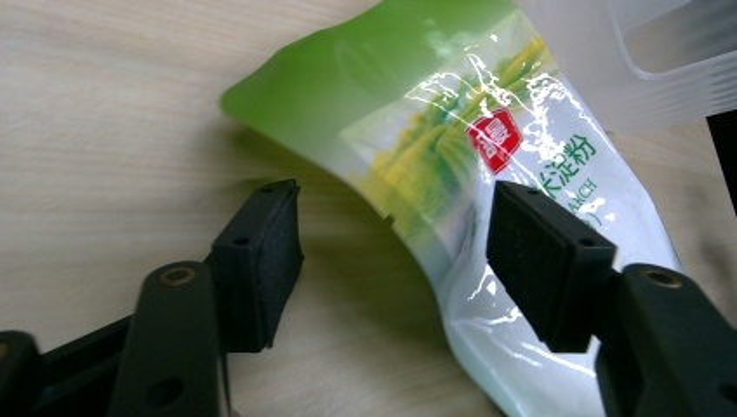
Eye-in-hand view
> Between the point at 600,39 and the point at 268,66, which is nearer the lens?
the point at 268,66
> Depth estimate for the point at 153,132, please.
about 0.098 m
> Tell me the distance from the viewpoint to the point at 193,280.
about 0.066 m
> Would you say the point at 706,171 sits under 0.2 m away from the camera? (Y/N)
N
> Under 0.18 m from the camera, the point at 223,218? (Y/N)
Y
